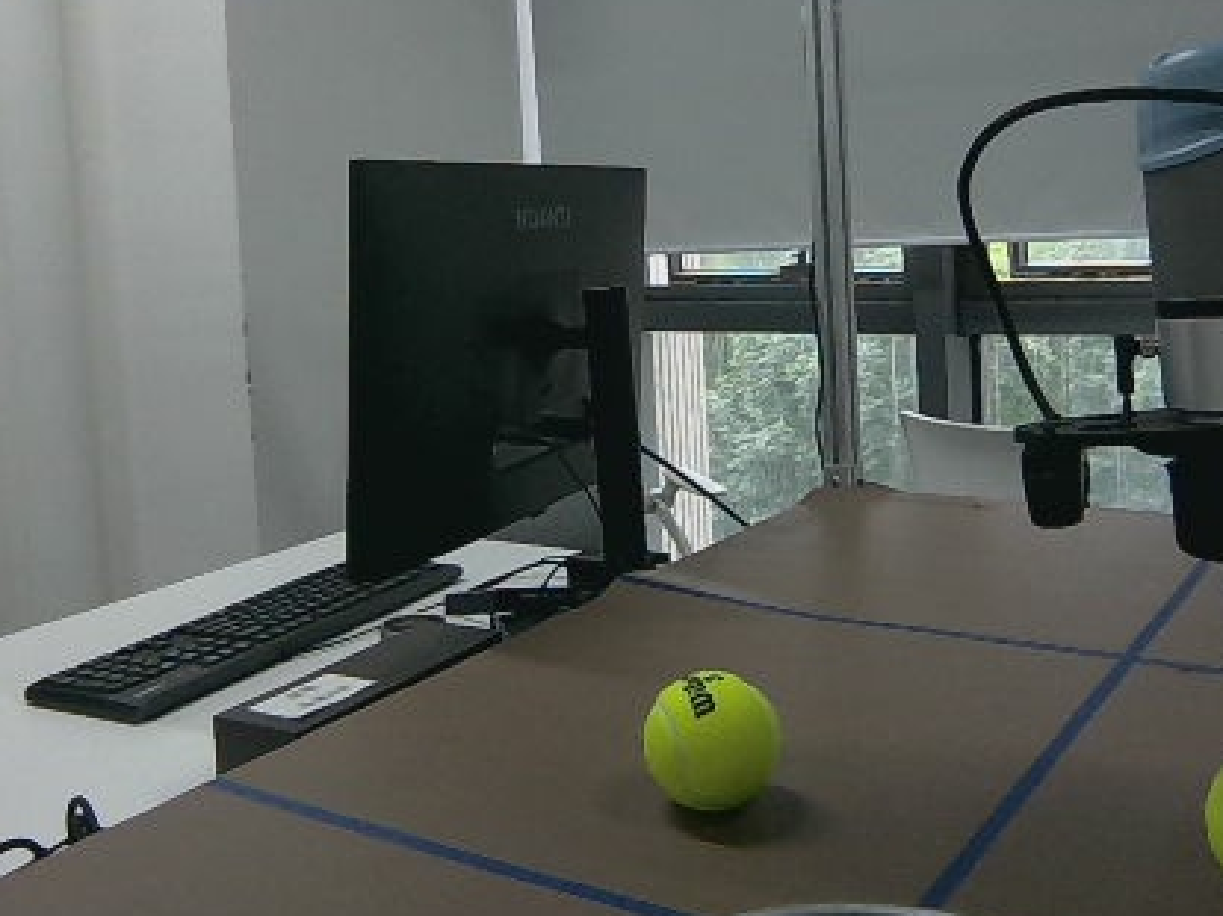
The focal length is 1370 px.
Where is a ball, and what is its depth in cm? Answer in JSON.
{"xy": [710, 731], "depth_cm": 66.9}
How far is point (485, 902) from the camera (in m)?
0.609
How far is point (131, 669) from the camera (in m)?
1.200
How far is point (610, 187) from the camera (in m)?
1.383
